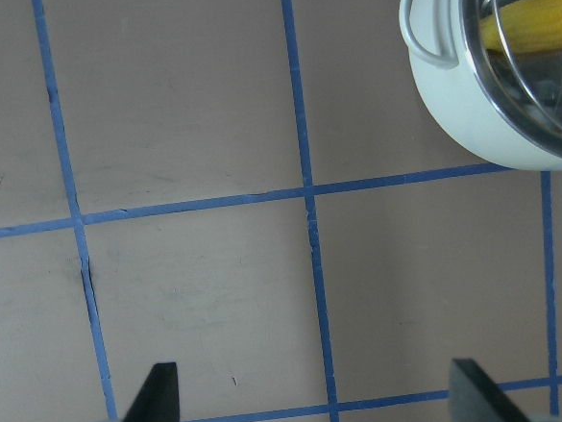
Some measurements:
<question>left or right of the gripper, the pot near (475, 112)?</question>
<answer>Right!</answer>
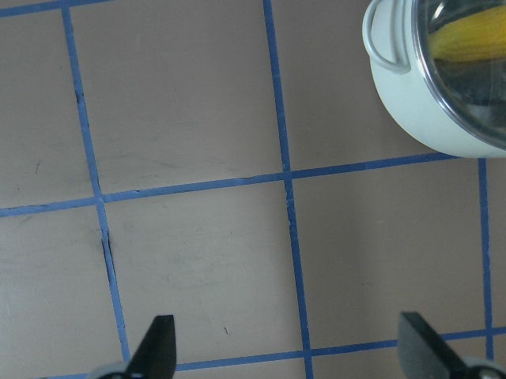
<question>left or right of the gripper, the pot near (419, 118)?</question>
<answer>Right!</answer>
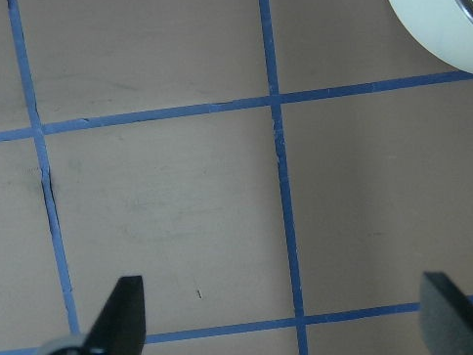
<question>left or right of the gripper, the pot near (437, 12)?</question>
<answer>Right!</answer>
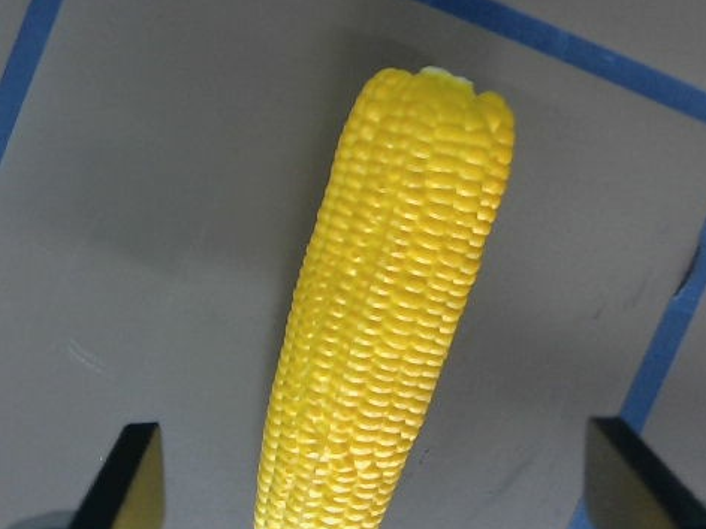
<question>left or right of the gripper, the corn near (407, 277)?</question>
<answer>Right!</answer>
